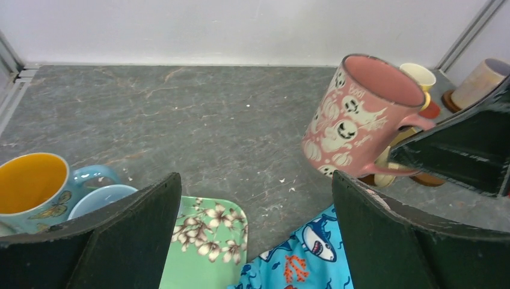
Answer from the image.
How far is the pink mug laterally from where the fingertips are?
right: 10.0 centimetres

If I wanted my jaws lined up with the blue fish-print cloth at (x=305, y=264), how far would I slide sideways?
right: 6.8 centimetres

From fingertips to the butterfly-print cup at (x=43, y=189), what's the distance?
36.7 centimetres

Estimate the left/right move needed to align the gripper with the green floral tray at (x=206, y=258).
left: 7.5 centimetres

tcp to the blue fish-print cloth along the approach axis, how far
2.2 centimetres

